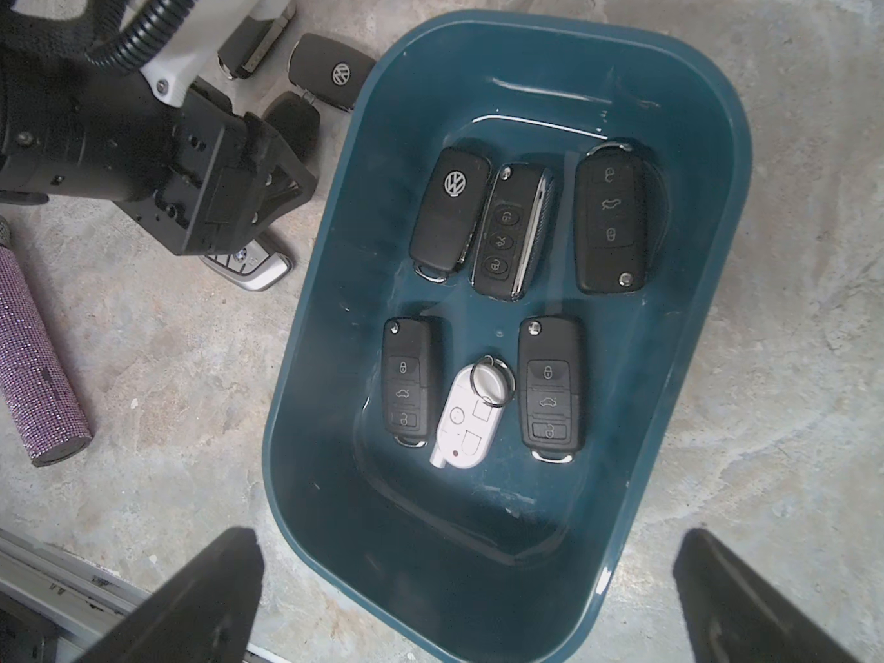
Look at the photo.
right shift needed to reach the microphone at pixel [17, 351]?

no

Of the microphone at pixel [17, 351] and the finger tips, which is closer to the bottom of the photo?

The finger tips are closer to the bottom edge than the microphone at pixel [17, 351].

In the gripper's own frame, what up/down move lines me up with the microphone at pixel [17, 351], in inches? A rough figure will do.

In the gripper's frame, the vertical correction needed to align with the microphone at pixel [17, 351] is 4 in down.

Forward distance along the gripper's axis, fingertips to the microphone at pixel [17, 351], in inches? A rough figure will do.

The approach depth from the fingertips to the microphone at pixel [17, 351] is about 9 in.

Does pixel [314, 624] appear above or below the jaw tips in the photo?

Pixel [314, 624] appears below the jaw tips in the photo.

